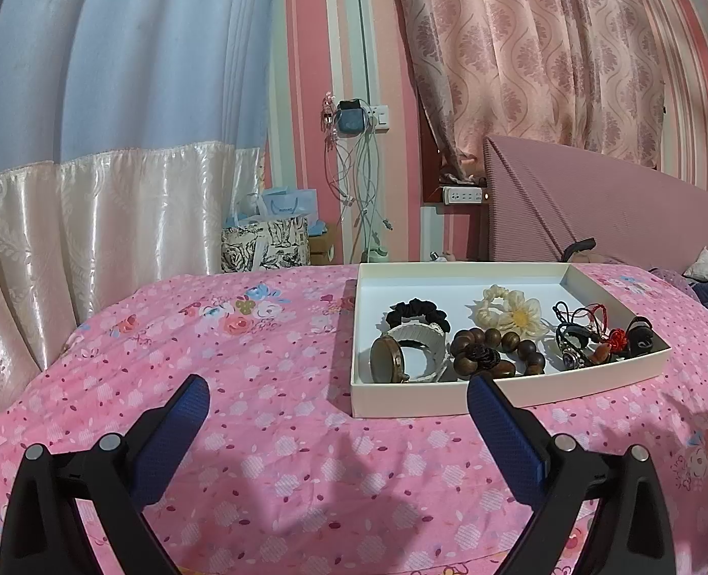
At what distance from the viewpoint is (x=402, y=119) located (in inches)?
37.84

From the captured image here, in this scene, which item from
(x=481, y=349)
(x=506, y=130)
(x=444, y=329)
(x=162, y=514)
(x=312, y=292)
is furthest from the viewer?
(x=506, y=130)

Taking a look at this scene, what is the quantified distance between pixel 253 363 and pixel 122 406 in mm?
129

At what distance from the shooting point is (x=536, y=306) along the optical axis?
0.987 feet

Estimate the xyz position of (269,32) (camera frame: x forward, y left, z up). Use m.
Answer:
(0.803, 0.281, 0.903)

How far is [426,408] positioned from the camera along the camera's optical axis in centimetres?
20.6

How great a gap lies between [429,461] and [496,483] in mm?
47

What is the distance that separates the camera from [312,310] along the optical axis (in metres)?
0.37

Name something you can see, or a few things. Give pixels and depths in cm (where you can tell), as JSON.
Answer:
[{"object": "white band", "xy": [387, 359]}, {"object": "pink bedspread", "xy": [234, 372], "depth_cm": 25.8}, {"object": "brown bead bracelet", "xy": [494, 351]}, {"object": "shallow white box", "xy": [407, 399], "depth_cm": 20.3}, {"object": "cream flower hair tie", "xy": [514, 314]}, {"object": "black scrunchie", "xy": [417, 310], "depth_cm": 32.4}]

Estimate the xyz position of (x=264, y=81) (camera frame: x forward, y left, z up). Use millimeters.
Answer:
(894, 301, 723)

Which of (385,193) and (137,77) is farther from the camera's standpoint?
(385,193)

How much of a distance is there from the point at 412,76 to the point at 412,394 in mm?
1075

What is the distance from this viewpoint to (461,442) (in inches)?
7.28

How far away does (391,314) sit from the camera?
31.5 centimetres

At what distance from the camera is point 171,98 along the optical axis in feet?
1.40

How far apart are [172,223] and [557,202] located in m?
1.19

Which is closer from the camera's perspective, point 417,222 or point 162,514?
point 162,514

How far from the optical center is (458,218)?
109.4 cm
